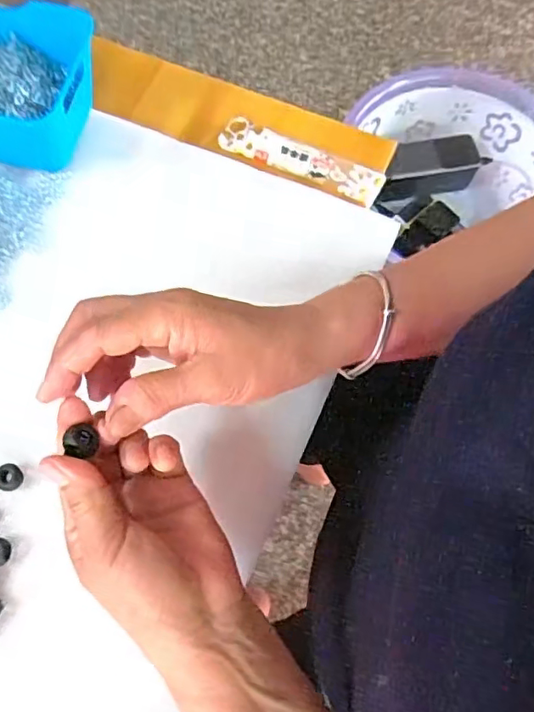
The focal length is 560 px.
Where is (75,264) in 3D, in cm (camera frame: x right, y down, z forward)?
(-14.6, -6.8, 42.0)

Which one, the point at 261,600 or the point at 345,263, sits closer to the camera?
the point at 345,263

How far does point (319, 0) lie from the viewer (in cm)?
121.5

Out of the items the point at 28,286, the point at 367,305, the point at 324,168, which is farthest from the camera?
the point at 324,168

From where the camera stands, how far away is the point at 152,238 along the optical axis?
0.436 meters

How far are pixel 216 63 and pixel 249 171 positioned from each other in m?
0.817

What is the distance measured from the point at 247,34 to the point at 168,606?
1192 mm

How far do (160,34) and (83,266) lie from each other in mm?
945

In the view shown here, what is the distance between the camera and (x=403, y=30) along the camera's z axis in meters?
1.198

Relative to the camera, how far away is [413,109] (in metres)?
0.787

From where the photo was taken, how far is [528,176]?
0.792 meters

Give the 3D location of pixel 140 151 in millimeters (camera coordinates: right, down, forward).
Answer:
(-103, -162, 455)

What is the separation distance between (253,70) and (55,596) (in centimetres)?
108.4

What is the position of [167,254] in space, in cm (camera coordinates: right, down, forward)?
(-7.8, -7.7, 43.3)

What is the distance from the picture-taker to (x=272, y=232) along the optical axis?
1.441ft

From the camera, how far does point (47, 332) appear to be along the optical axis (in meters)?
0.396

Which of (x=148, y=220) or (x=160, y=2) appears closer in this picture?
(x=148, y=220)

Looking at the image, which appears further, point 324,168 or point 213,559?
point 324,168

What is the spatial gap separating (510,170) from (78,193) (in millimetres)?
609

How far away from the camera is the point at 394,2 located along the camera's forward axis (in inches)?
48.30

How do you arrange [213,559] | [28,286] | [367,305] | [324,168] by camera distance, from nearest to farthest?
[213,559] → [367,305] → [28,286] → [324,168]

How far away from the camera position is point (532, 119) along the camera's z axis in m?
0.771

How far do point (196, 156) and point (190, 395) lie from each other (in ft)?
0.847
